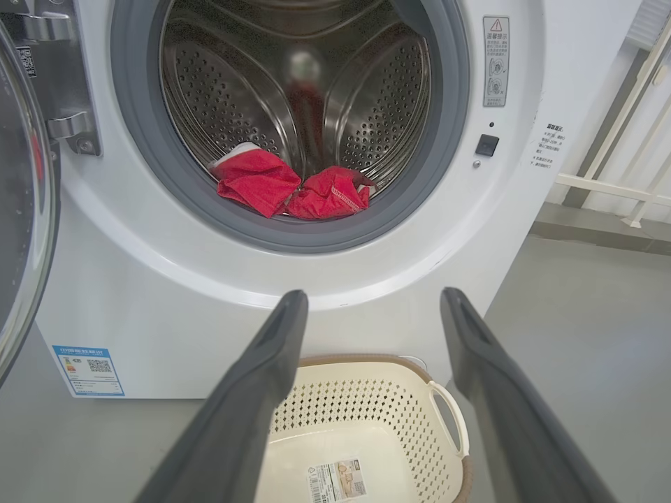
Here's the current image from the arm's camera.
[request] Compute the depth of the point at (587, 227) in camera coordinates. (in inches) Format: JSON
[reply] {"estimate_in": 54.4}
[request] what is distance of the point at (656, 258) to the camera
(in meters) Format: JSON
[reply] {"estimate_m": 1.407}
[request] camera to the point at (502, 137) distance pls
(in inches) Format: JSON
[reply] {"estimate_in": 14.6}
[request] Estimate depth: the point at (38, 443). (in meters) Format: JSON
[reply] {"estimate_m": 0.489}
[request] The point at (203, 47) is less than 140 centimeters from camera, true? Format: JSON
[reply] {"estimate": true}
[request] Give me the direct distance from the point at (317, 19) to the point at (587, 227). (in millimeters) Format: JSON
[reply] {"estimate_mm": 1399}
